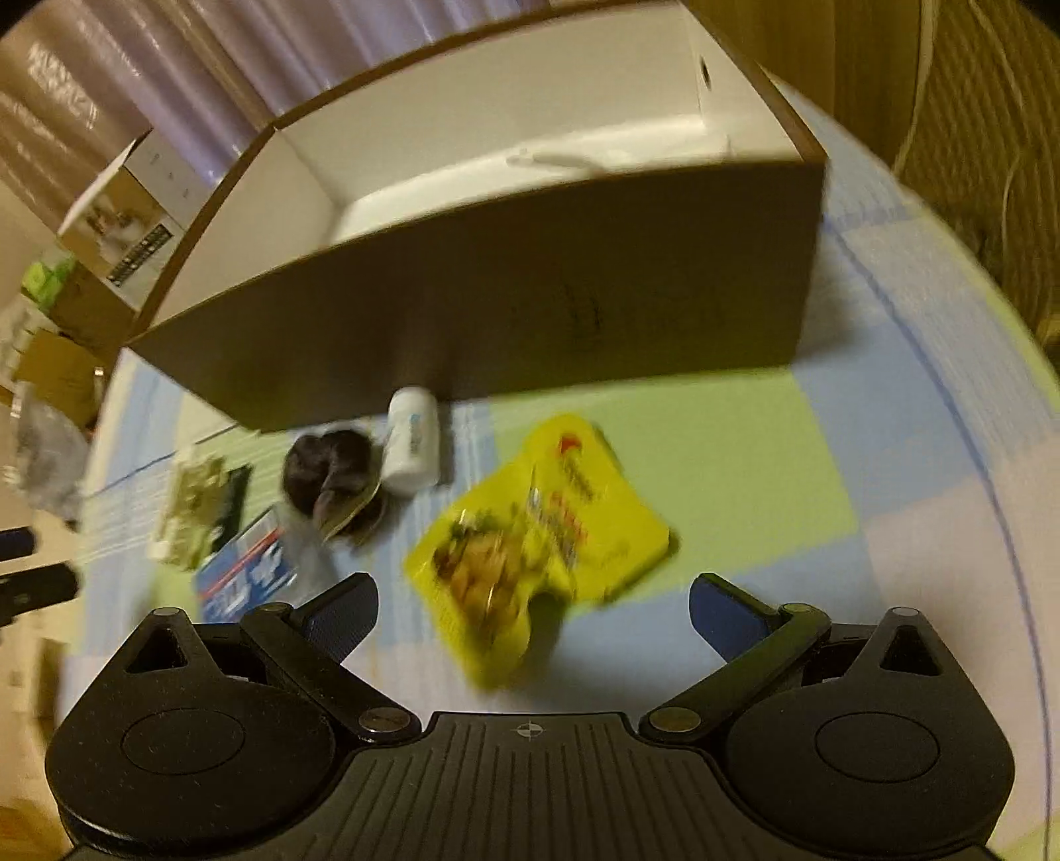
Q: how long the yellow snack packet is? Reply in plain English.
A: I'd put the yellow snack packet at 3.9 inches.
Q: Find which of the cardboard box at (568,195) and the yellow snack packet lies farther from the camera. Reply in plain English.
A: The yellow snack packet.
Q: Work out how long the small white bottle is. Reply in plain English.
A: That's around 2.2 inches.
